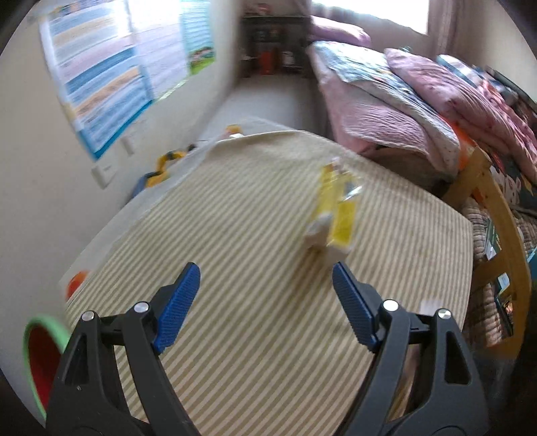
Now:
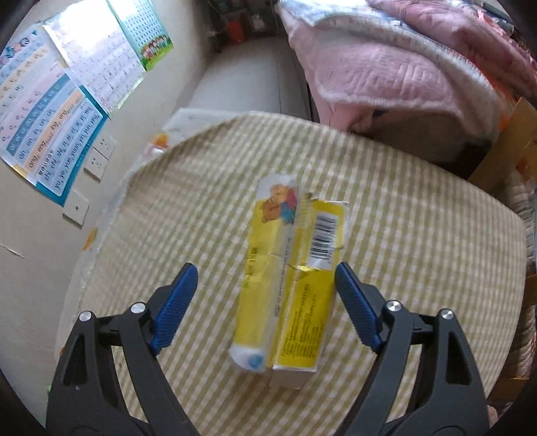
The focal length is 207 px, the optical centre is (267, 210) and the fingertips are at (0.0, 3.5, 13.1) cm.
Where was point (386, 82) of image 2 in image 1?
[386, 130]
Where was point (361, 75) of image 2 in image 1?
[372, 124]
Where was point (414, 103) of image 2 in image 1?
[399, 144]
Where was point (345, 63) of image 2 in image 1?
[364, 114]
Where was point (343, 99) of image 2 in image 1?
[359, 136]
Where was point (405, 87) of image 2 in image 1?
[396, 135]
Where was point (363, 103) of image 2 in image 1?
[370, 140]
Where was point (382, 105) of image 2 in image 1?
[381, 143]
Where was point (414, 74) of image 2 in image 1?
[403, 129]
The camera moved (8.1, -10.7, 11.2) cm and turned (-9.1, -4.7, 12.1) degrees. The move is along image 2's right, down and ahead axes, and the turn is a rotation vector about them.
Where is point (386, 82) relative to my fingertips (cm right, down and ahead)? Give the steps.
Same point in image 1: (386, 130)
Lens distortion: significant, but it mostly cancels in the depth
Without the rotation = (386, 130) rotated by (9.1, 4.7, -12.1) degrees = (396, 54)
Parallax in y = 54 − 82 = -28 px
Pixels from centre = 54 − 210 = -156 px
Depth = (focal length × move down − pixels from centre × move ahead) ÷ parallax = (207 × (-10.7) − (-156) × 11.2) ÷ (-28) = (-2214.9 − (-1747.2)) ÷ (-28) = -467.7 ÷ (-28) = 16.7 cm
Right of the camera ≈ 13.1 cm
Down from the camera ≈ -14.2 cm
Offset = (right, down, depth) − fingertips = (13.1, -14.2, 16.7) − (0.0, 3.5, 13.1) = (13.1, -17.7, 3.6) cm
Between the fingers? no
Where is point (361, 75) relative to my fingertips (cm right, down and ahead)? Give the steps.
Same point in image 1: (372, 124)
Lens distortion: significant, but it mostly cancels in the depth
Without the rotation = (372, 124) rotated by (9.1, 4.7, -12.1) degrees = (378, 51)
Parallax in y = 51 − 75 = -24 px
Pixels from centre = 51 − 210 = -159 px
Depth = (focal length × move down − pixels from centre × move ahead) ÷ parallax = (207 × (-10.7) − (-159) × 11.2) ÷ (-24) = (-2214.9 − (-1780.8)) ÷ (-24) = -434.1 ÷ (-24) = 18.1 cm
Right of the camera ≈ 10.8 cm
Down from the camera ≈ -15.4 cm
Offset = (right, down, depth) − fingertips = (10.8, -15.4, 18.1) − (0.0, 3.5, 13.1) = (10.8, -18.9, 5.0) cm
Between the fingers? no
